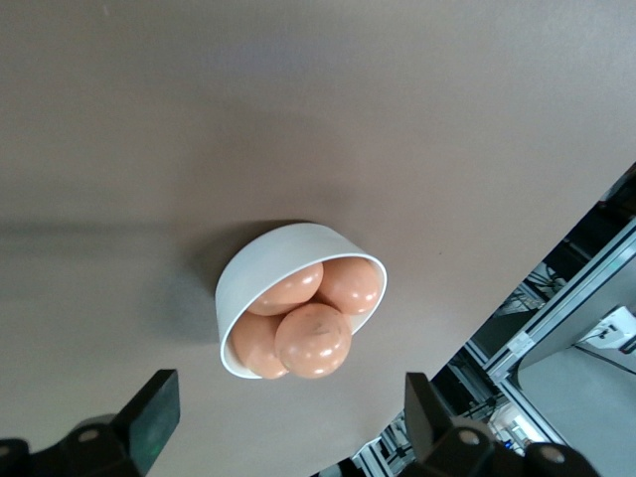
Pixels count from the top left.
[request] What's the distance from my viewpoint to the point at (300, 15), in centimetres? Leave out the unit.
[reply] 16.5
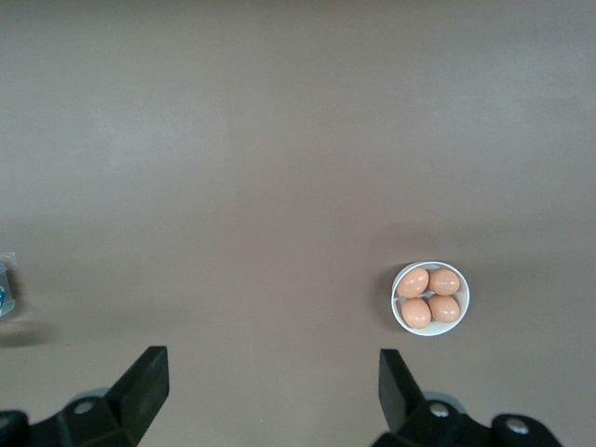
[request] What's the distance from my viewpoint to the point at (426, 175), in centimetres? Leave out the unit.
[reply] 55.9
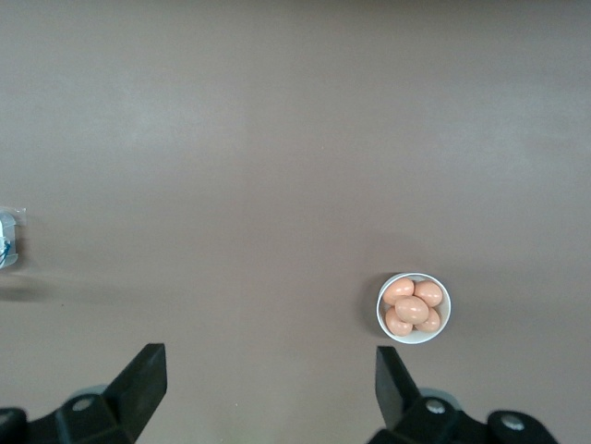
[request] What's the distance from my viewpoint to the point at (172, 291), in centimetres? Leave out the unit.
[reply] 62.3
